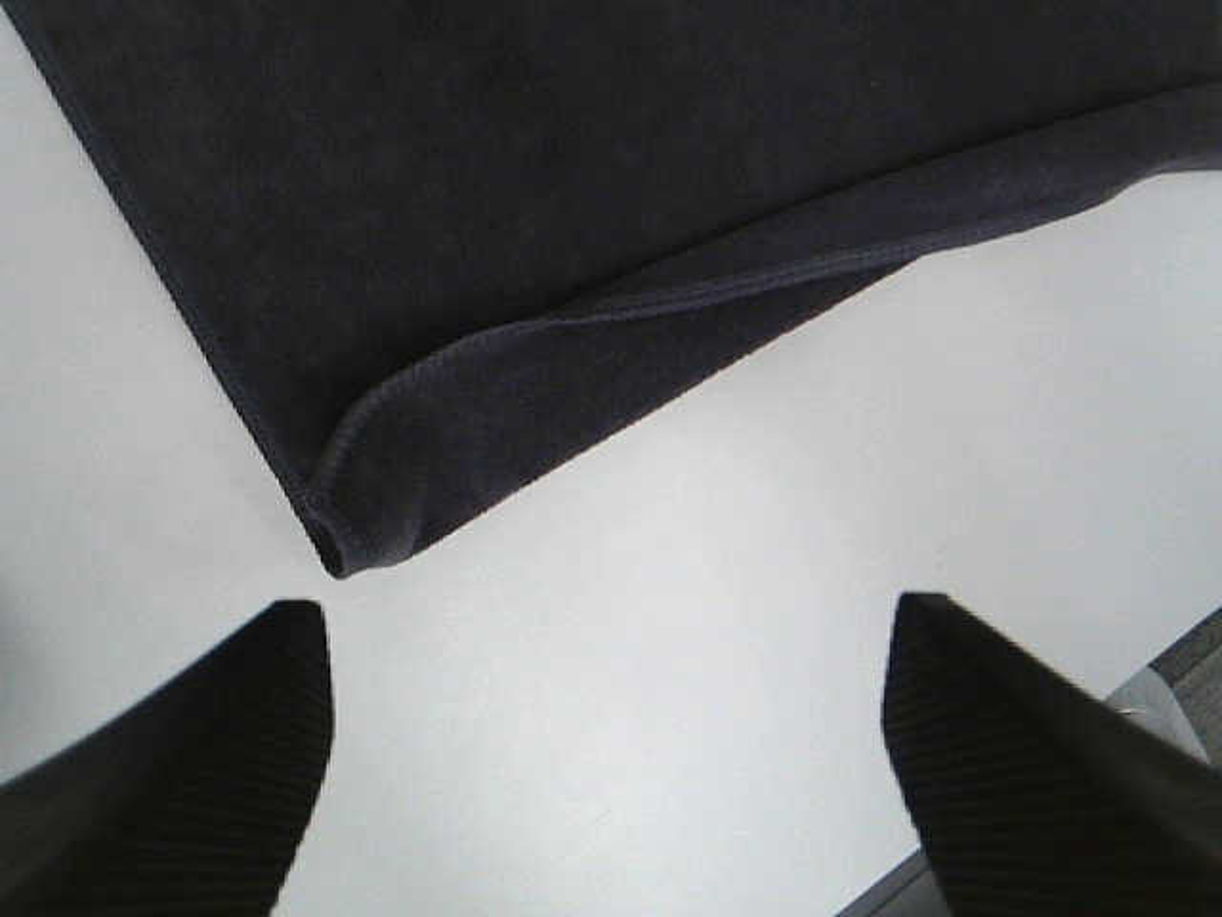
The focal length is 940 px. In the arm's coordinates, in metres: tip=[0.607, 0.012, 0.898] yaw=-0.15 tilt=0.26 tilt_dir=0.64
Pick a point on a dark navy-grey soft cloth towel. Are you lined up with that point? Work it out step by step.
Dark navy-grey soft cloth towel: at (451, 234)
Spot straight below the gripper: (494, 428)
Error right in the image ≈ -0.011 m
Error up in the image ≈ 0.056 m
Image right, in the arm's axes = (cos(yaw), sin(yaw)) = (cos(-0.15), sin(-0.15)) = (0.989, -0.149)
Image up, in the arm's axes = (-sin(yaw), cos(yaw)) = (0.149, 0.989)
Move = error right × image right + error up × image up = -0.011 × (0.989, -0.149) + 0.056 × (0.149, 0.989) = (-0.003, 0.057) m
New position = tip + move = (0.607, 0.012) + (-0.003, 0.057) = (0.604, 0.069) m
Length of the move = √((-0.003)² + 0.057²) = 0.057 m
Lined up (within 0.02 m)? 0.057 ≥ 0.02, so no
